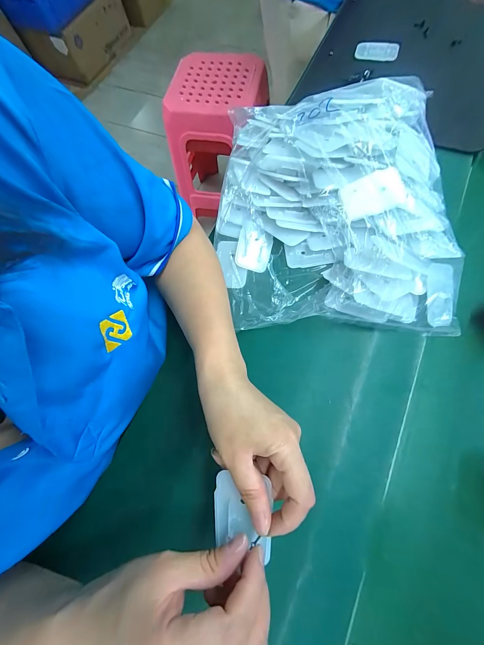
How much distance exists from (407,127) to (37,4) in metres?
2.614

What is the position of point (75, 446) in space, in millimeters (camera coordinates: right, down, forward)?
(-118, 88, 184)

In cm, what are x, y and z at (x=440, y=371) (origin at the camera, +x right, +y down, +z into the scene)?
(22.4, 5.6, 29.3)

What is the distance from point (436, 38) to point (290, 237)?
0.479 m

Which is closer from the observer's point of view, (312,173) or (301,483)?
(301,483)

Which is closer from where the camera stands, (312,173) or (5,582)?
(5,582)

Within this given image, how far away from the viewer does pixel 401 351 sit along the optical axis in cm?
29.0

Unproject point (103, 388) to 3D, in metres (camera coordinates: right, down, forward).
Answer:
(-0.103, 0.050, 0.195)

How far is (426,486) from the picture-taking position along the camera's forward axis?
25.1 cm

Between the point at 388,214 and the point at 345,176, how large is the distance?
7.5 cm

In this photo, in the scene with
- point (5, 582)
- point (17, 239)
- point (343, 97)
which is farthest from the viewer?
point (343, 97)

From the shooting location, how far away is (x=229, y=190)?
34.0 cm

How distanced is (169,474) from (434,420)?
0.286 metres

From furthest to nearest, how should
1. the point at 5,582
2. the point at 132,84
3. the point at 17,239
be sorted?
the point at 132,84 > the point at 5,582 > the point at 17,239

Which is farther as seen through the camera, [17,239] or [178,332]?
[178,332]

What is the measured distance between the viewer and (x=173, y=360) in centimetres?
32.5

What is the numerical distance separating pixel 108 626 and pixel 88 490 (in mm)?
81

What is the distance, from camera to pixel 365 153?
0.990 ft

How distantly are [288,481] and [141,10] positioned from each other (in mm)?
2752

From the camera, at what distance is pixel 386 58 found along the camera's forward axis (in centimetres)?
45.1

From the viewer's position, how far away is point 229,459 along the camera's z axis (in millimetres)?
189

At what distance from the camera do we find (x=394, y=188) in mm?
291

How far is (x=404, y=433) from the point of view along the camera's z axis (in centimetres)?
27.0
